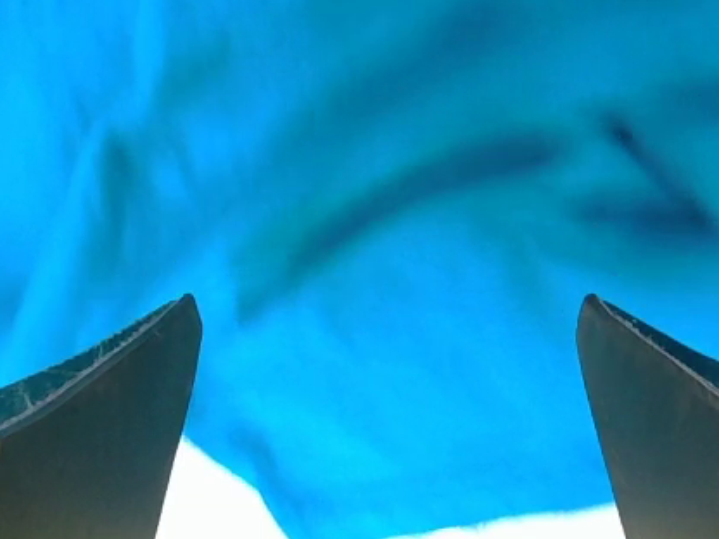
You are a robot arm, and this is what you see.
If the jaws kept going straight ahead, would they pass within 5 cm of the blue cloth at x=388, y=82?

Yes

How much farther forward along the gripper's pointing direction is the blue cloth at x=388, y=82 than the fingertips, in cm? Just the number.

5.4

